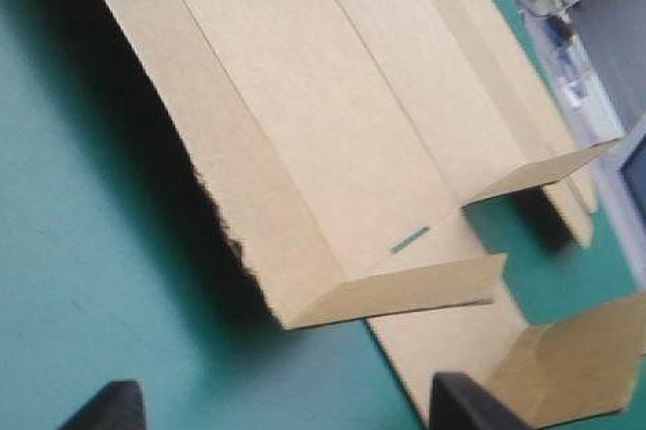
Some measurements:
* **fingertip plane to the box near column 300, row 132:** 26.8 centimetres
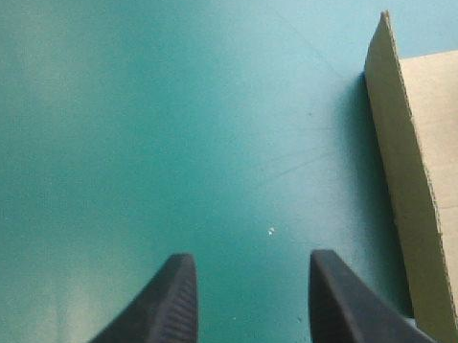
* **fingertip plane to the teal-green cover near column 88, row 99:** 24.9 centimetres
